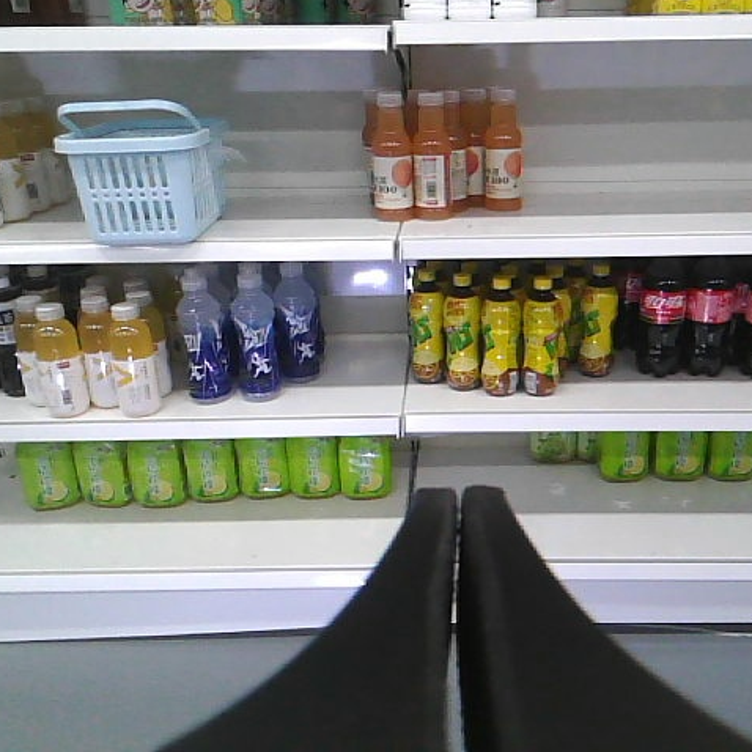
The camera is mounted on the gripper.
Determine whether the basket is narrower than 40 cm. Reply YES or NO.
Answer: YES
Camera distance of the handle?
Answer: roughly 105.3 cm
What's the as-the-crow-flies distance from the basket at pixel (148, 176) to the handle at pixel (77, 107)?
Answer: roughly 12.2 cm
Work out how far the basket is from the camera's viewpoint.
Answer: roughly 108.9 cm
